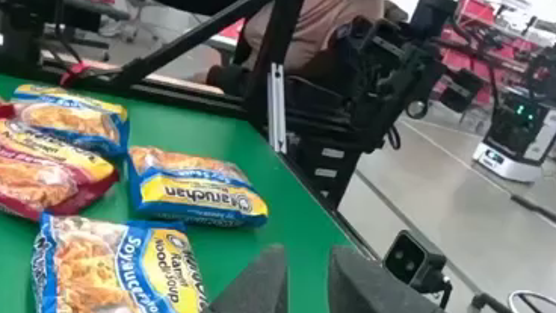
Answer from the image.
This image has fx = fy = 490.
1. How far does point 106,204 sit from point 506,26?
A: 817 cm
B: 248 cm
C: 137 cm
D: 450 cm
D
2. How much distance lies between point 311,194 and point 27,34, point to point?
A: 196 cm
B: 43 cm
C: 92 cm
B
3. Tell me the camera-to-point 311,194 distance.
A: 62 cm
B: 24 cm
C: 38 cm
A
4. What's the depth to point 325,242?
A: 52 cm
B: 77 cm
A
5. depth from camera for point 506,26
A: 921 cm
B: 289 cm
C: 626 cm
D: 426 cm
D
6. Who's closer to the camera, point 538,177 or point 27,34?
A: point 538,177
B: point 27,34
B
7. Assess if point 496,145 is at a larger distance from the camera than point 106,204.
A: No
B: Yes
B
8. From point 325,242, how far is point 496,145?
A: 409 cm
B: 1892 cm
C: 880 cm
A
